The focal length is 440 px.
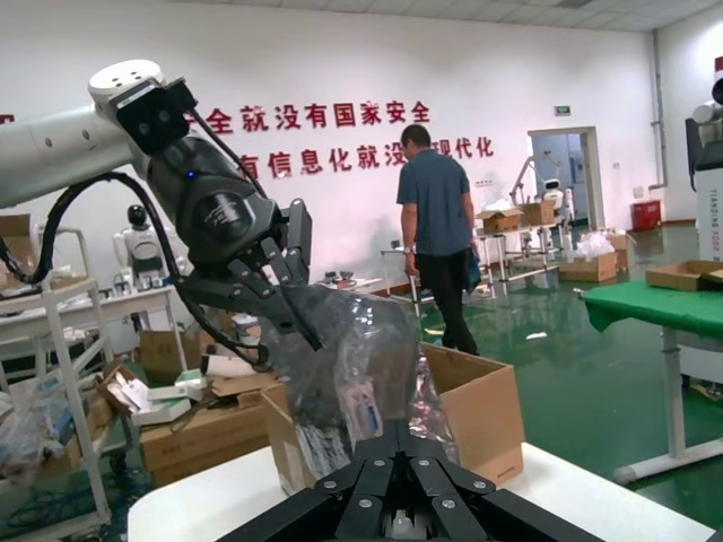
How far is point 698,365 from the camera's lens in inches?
80.72

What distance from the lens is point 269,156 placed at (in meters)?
4.87

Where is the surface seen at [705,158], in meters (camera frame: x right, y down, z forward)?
(1.620, -0.546, 2.075)

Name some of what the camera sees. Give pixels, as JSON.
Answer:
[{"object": "printed label", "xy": [364, 409]}]

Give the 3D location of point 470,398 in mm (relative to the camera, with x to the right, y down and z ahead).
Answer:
(142, 166, 590)

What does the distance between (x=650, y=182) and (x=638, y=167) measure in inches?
12.42

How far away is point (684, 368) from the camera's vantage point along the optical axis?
210.7cm

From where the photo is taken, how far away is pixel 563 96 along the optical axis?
20.775ft

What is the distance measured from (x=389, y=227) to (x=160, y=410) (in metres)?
4.00

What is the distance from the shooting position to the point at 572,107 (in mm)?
6401

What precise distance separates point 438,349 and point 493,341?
2.80m

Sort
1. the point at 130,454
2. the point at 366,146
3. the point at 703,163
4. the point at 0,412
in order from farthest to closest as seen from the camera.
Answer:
the point at 366,146, the point at 130,454, the point at 703,163, the point at 0,412

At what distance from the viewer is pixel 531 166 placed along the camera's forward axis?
20.156ft

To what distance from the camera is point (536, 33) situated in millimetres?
6100

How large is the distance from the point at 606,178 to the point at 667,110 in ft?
4.14

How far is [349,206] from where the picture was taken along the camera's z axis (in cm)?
526.3

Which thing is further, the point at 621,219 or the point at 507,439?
the point at 621,219

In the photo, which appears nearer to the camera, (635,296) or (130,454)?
(635,296)
